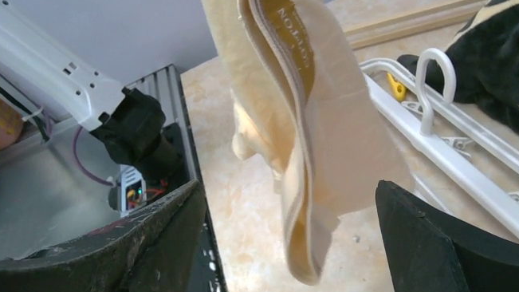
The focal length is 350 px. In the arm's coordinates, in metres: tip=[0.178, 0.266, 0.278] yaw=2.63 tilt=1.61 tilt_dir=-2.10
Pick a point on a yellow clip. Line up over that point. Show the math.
Yellow clip: pixel (399, 89)
Going straight down, the gripper lands: below the image
Error right in the image: about 0.100 m
Error up in the image: about 0.323 m
Image right, in the arm's axes = (cos(yaw), sin(yaw)) = (cos(2.63), sin(2.63)) = (-0.872, 0.490)
Image up, in the arm's axes = (-sin(yaw), cos(yaw)) = (-0.490, -0.872)
Move = error right * image right + error up * image up = 0.100 * (-0.872, 0.490) + 0.323 * (-0.490, -0.872) = (-0.245, -0.233) m
Goal = tip + move = (0.178, 0.266) + (-0.245, -0.233) = (-0.067, 0.033) m
Distance to move = sqrt((-0.245)^2 + (-0.233)^2) = 0.338 m
Lined up to begin with (within 0.02 m)? 0.338 >= 0.02, so no
